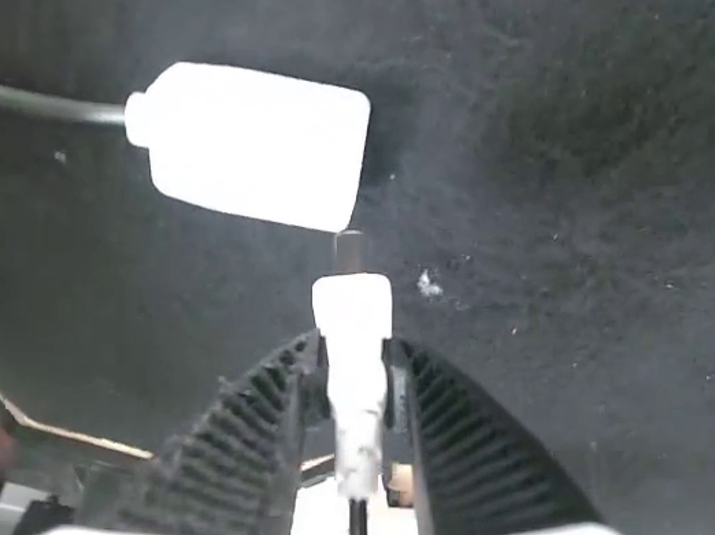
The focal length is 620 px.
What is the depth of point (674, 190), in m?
0.16
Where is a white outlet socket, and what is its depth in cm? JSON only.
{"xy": [252, 145], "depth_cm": 13.9}
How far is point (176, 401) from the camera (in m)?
0.23
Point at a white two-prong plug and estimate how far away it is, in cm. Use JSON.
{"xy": [352, 323], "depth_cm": 12.9}
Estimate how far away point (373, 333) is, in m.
0.13
